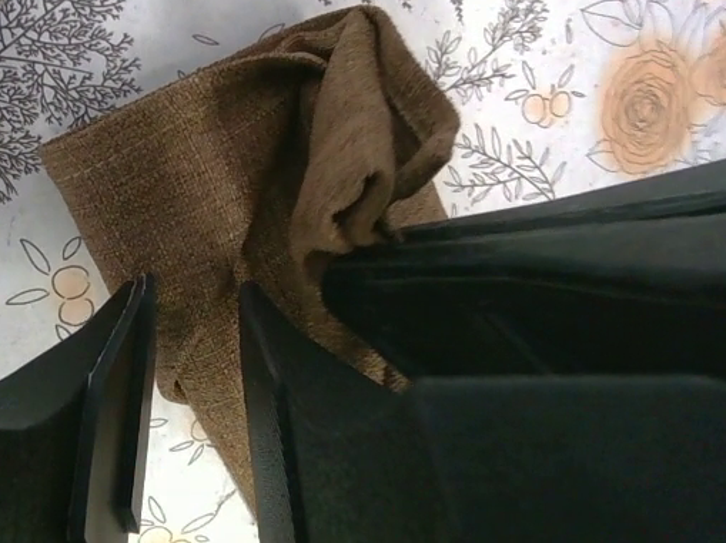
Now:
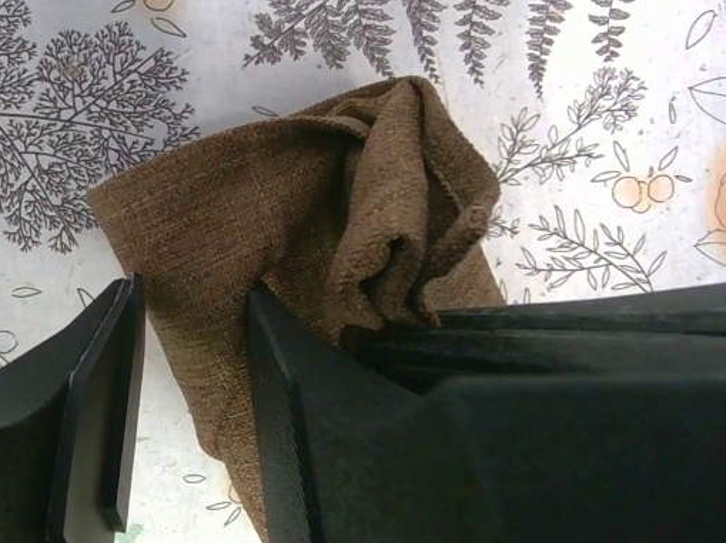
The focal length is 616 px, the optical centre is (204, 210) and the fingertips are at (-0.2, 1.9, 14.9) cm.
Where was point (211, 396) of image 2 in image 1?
[178, 340]
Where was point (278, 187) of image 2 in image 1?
[245, 133]
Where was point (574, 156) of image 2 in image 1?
[490, 76]
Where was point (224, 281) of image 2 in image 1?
[198, 230]
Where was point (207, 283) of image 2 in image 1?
[180, 231]
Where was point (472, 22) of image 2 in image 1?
out of view
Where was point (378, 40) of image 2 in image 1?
out of view
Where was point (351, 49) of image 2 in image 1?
out of view
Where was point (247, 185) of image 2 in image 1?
[215, 134]
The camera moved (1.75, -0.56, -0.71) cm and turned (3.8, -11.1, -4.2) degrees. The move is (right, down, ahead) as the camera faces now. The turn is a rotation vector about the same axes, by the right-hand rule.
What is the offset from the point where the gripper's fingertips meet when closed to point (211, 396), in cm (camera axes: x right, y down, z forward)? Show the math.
Same point in image 1: (178, 340)
Lens distortion: small
With the camera's turn undone = (178, 340) rotated by (-3.8, 11.1, 4.2) degrees = (287, 387)
Disparity in x = 287 − 211 = 76 px
Pixels from centre = 287 − 204 = 83 px
Depth = (focal length × move right − pixels from centre × move ahead) / disparity = (616 × 1.75 − 83 × (-0.71)) / 76 = (1078 − (-58.93)) / 76 = 1136.93 / 76 = 15.0 cm
Right of the camera = (x − centre x) × depth / focal length = (211 − 204) × 15.0 / 616 = 0.2 cm
Down from the camera = (y − centre y) × depth / focal length = (396 − 210) × 15.0 / 616 = 4.5 cm
From the fingertips = (right, down, depth) − fingertips = (0.2, 4.5, 15.0) − (-0.2, 1.9, 14.9) = (0.4, 2.6, 0.1) cm
If I closed now, would that point be between the fingertips? maybe
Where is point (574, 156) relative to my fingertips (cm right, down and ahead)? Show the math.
Same point in image 1: (490, 76)
Lens distortion: small
With the camera's turn undone = (490, 76) rotated by (-3.8, 11.1, 4.2) degrees = (656, 133)
Disparity in x = 656 − 574 = 82 px
Pixels from centre = 656 − 204 = 452 px
Depth = (focal length × move right − pixels from centre × move ahead) / disparity = (616 × 1.75 − 452 × (-0.71)) / 82 = (1078 − (-320.92)) / 82 = 1398.92 / 82 = 17.1 cm
Right of the camera = (x − centre x) × depth / focal length = (574 − 204) × 17.1 / 616 = 10.3 cm
Down from the camera = (y − centre y) × depth / focal length = (156 − 210) × 17.1 / 616 = -1.5 cm
From the fingertips = (right, down, depth) − fingertips = (10.3, -1.5, 17.1) − (-0.2, 1.9, 14.9) = (10.5, -3.4, 2.2) cm
If I closed now, would that point be between the fingertips? no
